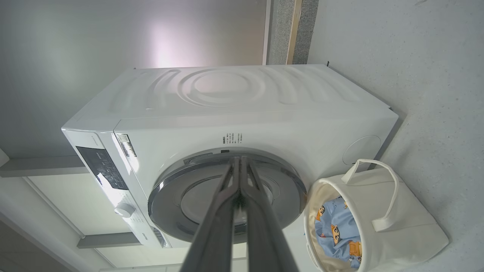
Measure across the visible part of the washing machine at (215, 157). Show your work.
Physical size ≈ 81.3 cm
Opposite edges: (82, 160), (375, 154)
Size in the image = √((375 − 82)² + (160 − 154)²) = 293 px
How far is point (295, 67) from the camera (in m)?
0.760
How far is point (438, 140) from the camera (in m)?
0.404
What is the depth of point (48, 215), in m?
1.397
